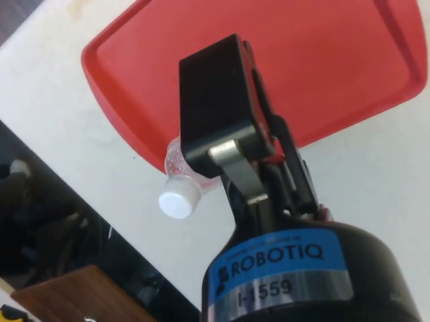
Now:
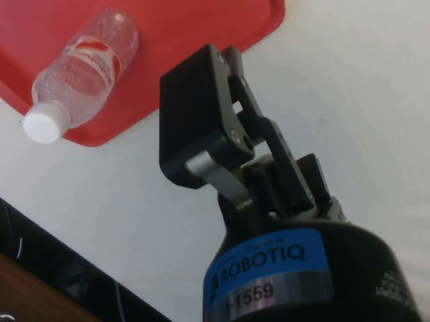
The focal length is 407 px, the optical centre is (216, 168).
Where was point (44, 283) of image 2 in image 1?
[130, 297]
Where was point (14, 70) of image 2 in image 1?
[137, 113]
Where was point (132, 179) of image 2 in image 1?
[230, 221]
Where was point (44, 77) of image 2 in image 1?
[181, 149]
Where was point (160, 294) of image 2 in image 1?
out of view
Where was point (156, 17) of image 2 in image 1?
[283, 77]
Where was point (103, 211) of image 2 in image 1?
[197, 246]
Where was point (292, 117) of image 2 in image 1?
[414, 185]
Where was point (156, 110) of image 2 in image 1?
hidden
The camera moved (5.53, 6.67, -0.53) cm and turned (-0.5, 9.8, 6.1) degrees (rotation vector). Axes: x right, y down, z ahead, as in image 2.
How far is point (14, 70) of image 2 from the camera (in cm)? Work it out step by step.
In image 1: (137, 113)
Lens distortion: small
Without the rotation = (137, 113) rotated by (0.5, -9.8, -6.1) degrees = (55, 119)
Parallax in y = 119 − 70 = 49 px
Pixels from centre = 119 − 168 = -49 px
Depth = (focal length × move down − pixels from centre × move ahead) / parallax = (407 × 6.67 − (-49) × (-0.53)) / 49 = (2714.69 − 25.97) / 49 = 2688.72 / 49 = 54.9 cm
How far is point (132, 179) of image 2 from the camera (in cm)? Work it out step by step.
In image 1: (230, 221)
Lens distortion: small
Without the rotation = (230, 221) rotated by (0.5, -9.8, -6.1) degrees = (166, 220)
Parallax in y = 220 − 179 = 41 px
Pixels from centre = 220 − 168 = 52 px
Depth = (focal length × move down − pixels from centre × move ahead) / parallax = (407 × 6.67 − 52 × (-0.53)) / 41 = (2714.69 − (-27.56)) / 41 = 2742.25 / 41 = 66.9 cm
